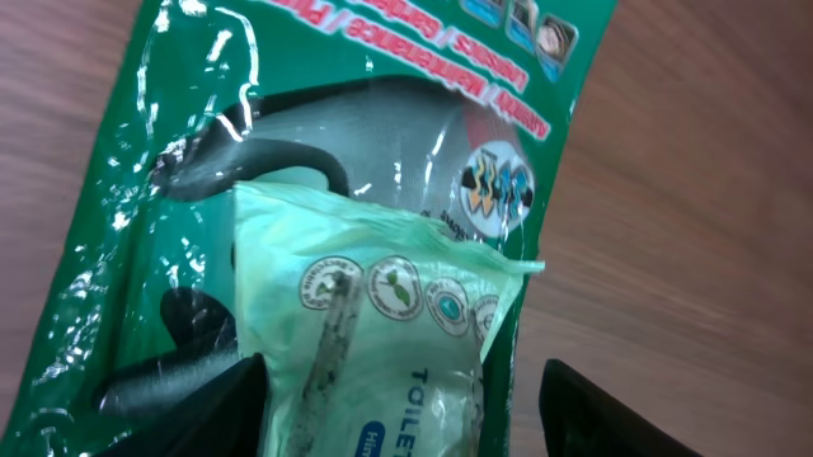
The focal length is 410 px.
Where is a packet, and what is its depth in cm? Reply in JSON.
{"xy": [390, 102], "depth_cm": 12.1}
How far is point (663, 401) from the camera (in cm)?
19.5
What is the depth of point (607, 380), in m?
0.179
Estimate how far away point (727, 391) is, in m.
0.219
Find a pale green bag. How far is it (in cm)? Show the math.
Location: (346, 262)
Opposite edges: (236, 319), (501, 319)
Size in pixels = 501 - 236 = 265 px
Physical size: about 6.7 cm
Distance from the camera = focal length * physical size / size in pixels = 410 * 6.7 / 265 = 10.4 cm
